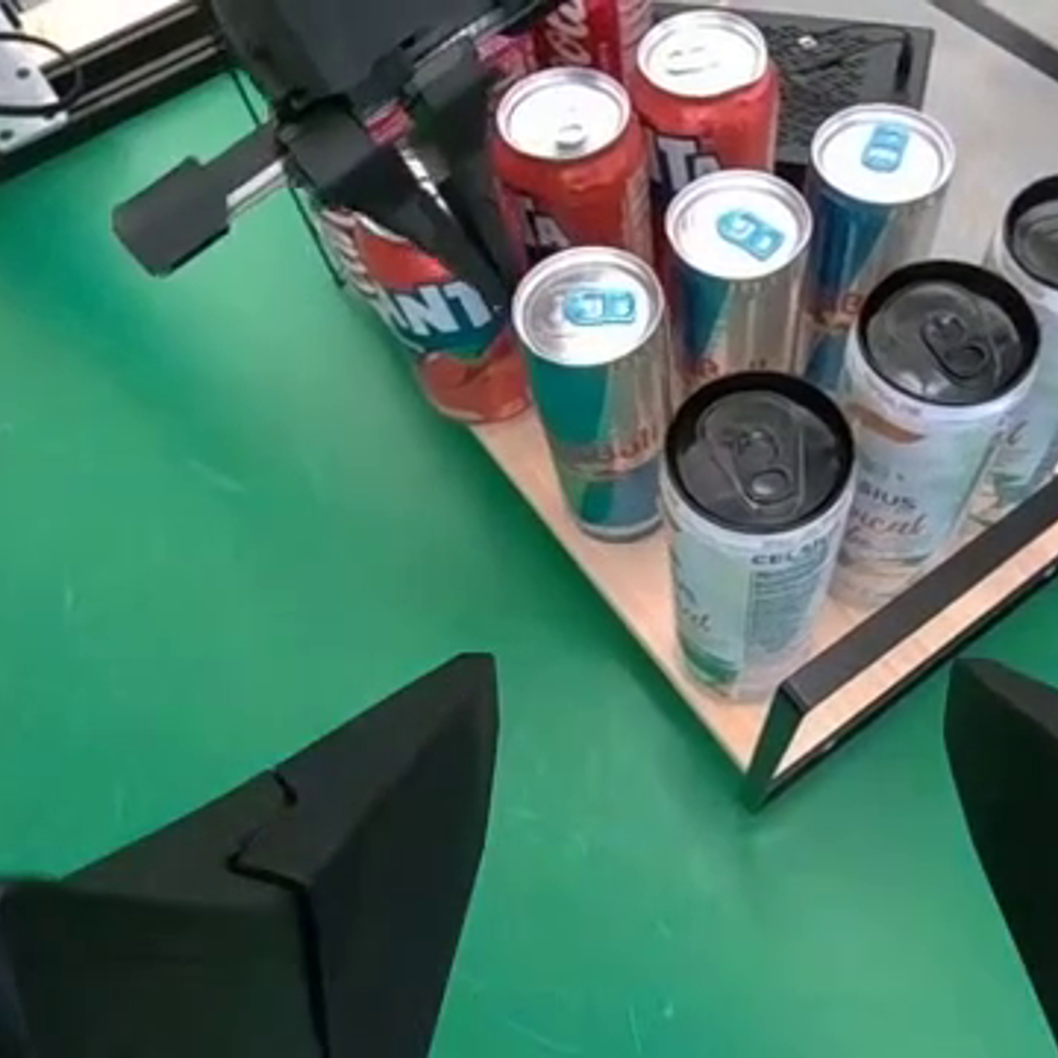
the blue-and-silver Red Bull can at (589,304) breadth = 5.0 centimetres
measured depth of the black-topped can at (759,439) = 27.2 centimetres
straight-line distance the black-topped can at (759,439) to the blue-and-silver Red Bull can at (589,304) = 9.8 centimetres
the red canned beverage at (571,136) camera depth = 39.0 centimetres
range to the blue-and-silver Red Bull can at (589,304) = 33.5 centimetres
